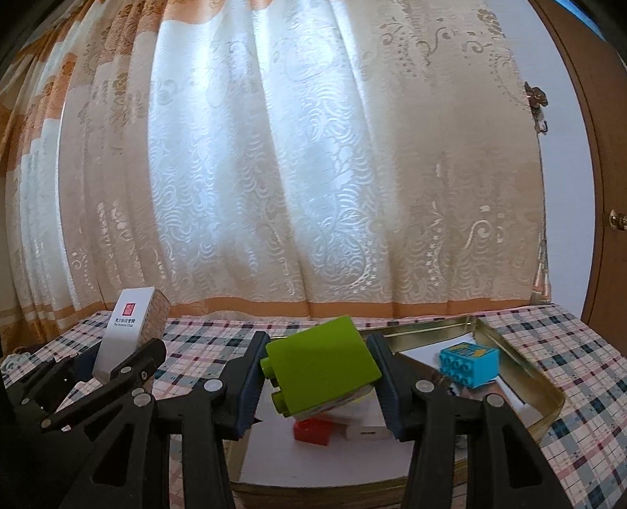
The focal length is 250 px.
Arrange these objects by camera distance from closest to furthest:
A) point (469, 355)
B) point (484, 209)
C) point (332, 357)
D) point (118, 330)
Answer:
point (332, 357), point (118, 330), point (469, 355), point (484, 209)

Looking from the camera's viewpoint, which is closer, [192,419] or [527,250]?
[192,419]

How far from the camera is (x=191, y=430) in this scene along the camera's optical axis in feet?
0.165

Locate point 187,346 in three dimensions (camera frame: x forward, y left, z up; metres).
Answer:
(0.359, 0.212, -0.151)

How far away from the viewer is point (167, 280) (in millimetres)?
454

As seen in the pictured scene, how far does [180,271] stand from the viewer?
44.7 cm

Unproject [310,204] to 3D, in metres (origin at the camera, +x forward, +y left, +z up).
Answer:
(0.388, 0.005, 0.079)

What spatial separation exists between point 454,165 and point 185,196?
0.470 meters

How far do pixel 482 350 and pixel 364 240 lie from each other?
0.775 feet

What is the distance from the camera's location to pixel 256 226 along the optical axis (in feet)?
1.298

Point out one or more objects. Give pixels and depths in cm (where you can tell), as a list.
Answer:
- red block (312, 431): 17.0 cm
- green block (322, 367): 8.6 cm
- gold tin tray (549, 399)

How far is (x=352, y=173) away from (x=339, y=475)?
36.6cm

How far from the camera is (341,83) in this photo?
318 millimetres

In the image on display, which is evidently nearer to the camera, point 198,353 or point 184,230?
point 198,353

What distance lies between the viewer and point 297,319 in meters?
0.434

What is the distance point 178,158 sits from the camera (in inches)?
15.86

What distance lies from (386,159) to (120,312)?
389 mm

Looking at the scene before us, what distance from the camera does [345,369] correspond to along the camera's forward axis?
0.085 metres
